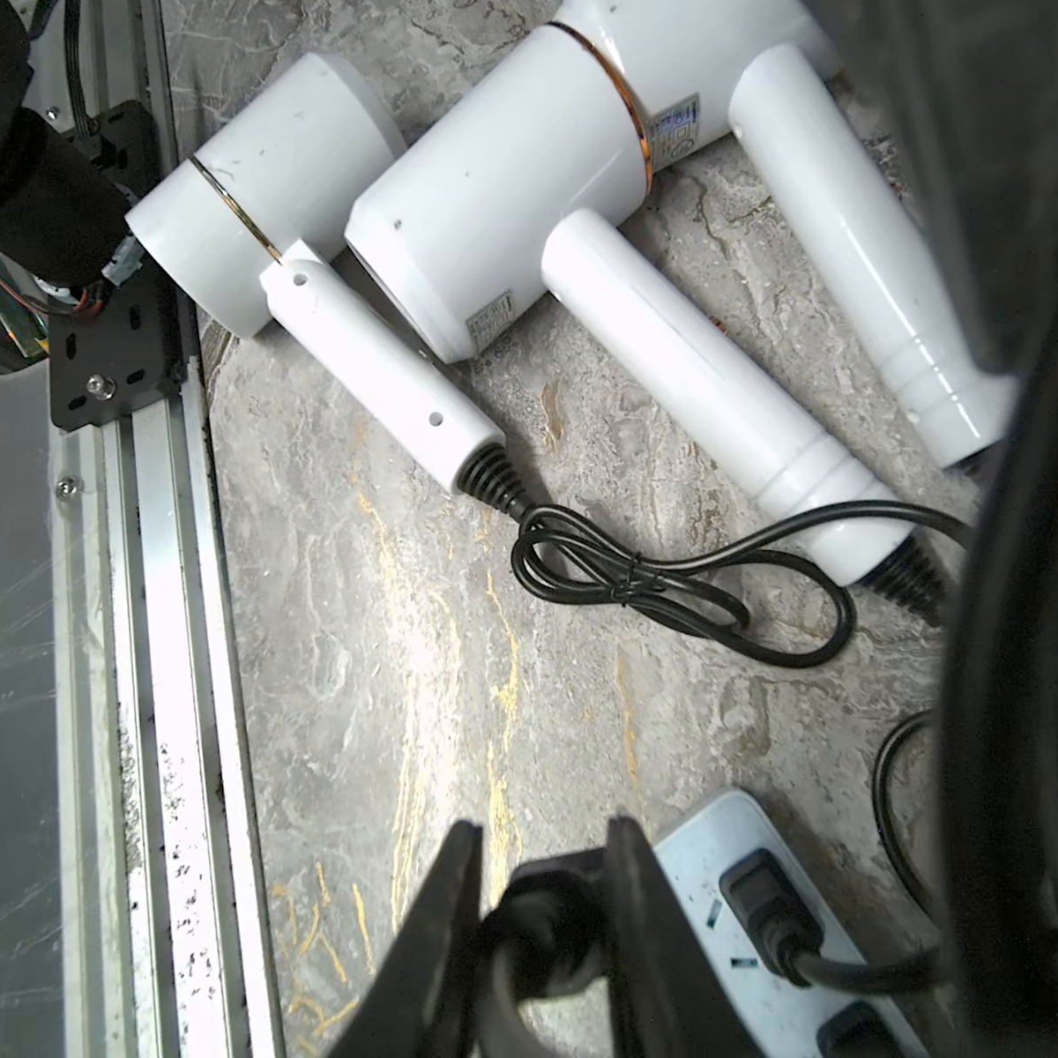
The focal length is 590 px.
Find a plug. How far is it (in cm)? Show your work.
Location: (770, 909)
Endpoints: (749, 939), (805, 903)
Size in the image = sqrt((805 - 749)^2 + (939 - 903)^2) = 67 px
Physical size: about 1.9 cm
Depth = focal length * physical size / size in the image = 590 * 1.9 / 67 = 16.7 cm
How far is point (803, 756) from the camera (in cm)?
20.8
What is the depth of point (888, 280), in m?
0.22
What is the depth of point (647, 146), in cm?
23.0
